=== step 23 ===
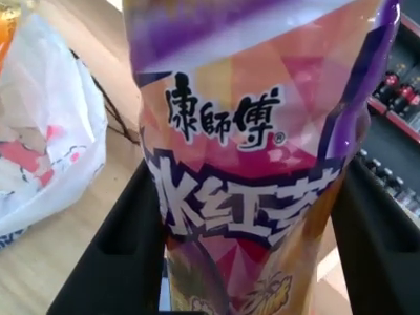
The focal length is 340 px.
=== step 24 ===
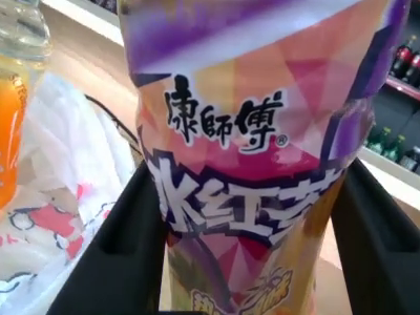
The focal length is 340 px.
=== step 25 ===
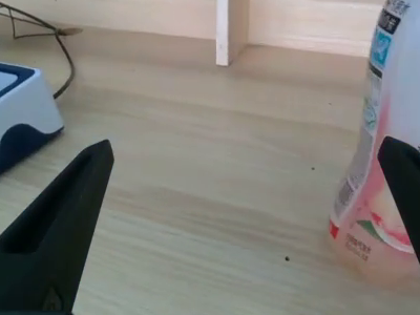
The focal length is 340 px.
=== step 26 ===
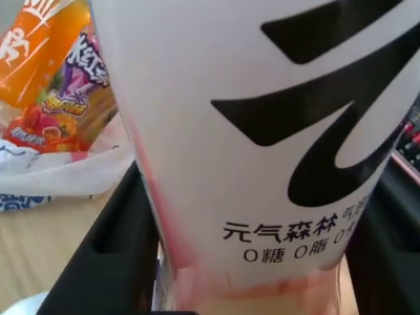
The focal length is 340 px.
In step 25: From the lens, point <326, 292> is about 0.212 metres away.
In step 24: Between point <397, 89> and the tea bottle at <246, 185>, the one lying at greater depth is point <397, 89>.
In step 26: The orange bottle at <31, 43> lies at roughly 0.317 metres from the camera.
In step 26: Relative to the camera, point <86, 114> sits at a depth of 0.295 metres.
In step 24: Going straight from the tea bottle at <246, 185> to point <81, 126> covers 0.333 metres.
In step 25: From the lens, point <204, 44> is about 0.575 metres away.
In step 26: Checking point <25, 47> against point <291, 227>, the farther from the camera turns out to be point <25, 47>.
